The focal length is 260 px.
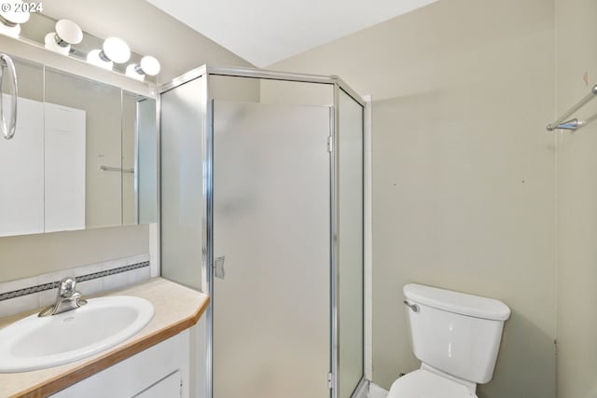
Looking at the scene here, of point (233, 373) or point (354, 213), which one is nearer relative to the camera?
point (233, 373)

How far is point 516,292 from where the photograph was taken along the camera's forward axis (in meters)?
1.31

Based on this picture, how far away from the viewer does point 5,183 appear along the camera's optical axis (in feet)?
3.33

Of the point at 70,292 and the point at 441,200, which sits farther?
the point at 441,200

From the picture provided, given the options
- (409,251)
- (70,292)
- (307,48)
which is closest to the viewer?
(70,292)

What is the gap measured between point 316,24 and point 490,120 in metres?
1.22

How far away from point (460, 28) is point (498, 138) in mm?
657

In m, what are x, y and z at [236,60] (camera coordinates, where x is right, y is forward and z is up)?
(-0.50, 2.07, 1.12)

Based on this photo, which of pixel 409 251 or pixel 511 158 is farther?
pixel 409 251

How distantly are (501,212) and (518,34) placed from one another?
899 millimetres

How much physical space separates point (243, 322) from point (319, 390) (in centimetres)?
59

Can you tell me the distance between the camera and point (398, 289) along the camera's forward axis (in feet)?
5.34

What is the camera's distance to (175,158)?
1.42m

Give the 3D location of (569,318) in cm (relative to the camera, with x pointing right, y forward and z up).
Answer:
(114, 108, -50)

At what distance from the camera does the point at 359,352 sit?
1.69 meters

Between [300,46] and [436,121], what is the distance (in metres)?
1.16

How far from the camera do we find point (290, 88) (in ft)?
4.75

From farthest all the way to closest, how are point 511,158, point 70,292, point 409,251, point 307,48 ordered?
point 307,48, point 409,251, point 511,158, point 70,292

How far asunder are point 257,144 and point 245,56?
1.23 m

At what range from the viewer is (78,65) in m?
1.22

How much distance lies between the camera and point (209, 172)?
1.26m

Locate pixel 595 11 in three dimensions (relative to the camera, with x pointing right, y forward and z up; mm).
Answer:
(994, 856, 628)

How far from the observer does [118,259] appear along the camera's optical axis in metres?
1.36
